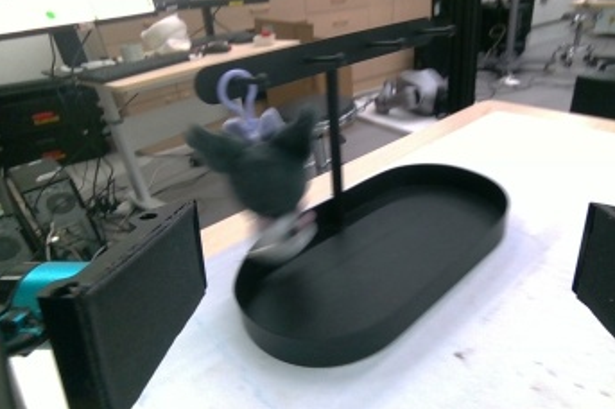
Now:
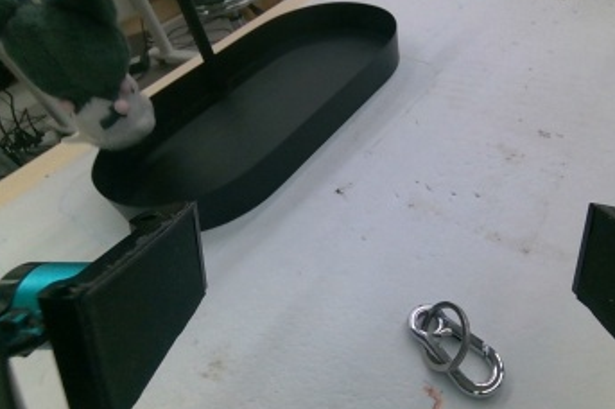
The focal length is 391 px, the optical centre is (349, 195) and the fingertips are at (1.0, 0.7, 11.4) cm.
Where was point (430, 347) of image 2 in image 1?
out of view
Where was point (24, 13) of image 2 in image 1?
[252, 151]
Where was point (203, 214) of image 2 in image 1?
[325, 352]
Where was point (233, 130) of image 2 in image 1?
[351, 265]
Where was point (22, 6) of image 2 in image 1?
[251, 146]
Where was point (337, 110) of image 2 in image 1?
[457, 271]
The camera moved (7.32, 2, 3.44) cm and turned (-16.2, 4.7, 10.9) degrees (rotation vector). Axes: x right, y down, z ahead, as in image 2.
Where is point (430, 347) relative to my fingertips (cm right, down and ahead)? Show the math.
In image 1: out of view, so can't triangulate
Depth ≈ 17.8 cm
Right of the camera = (x - centre x) · depth / focal length = (430 - 349) · 17.8 / 391 = 3.7 cm
Down from the camera = (y - centre y) · depth / focal length = (347 - 195) · 17.8 / 391 = 6.9 cm
Offset = (right, down, depth) - fingertips = (3.7, 6.9, 17.8) - (1.0, 0.7, 11.4) = (2.7, 6.2, 6.4) cm
If I closed now, would that point be between the fingertips? no
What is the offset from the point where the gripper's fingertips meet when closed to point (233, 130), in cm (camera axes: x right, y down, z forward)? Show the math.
In image 1: (351, 265)
Lens distortion: small
Corrected for the turn = (351, 265) rotated by (16.2, -4.7, -10.9) degrees = (322, 156)
Shift in x = 322 - 233 = 89 px
Pixels from centre = 322 - 349 = -27 px
Depth = (focal length · move right - pixels from centre · move ahead) / shift = (391 · 7.32 - (-27) · 3.44) / 89 = (2862.12 - (-92.88)) / 89 = 2955 / 89 = 33.2 cm
Right of the camera = (x - centre x) · depth / focal length = (233 - 349) · 33.2 / 391 = -9.8 cm
Down from the camera = (y - centre y) · depth / focal length = (130 - 195) · 33.2 / 391 = -5.5 cm
Offset = (right, down, depth) - fingertips = (-9.8, -5.5, 33.2) - (1.0, 0.7, 11.4) = (-10.8, -6.2, 21.8) cm
If I closed now, would that point be between the fingertips? no
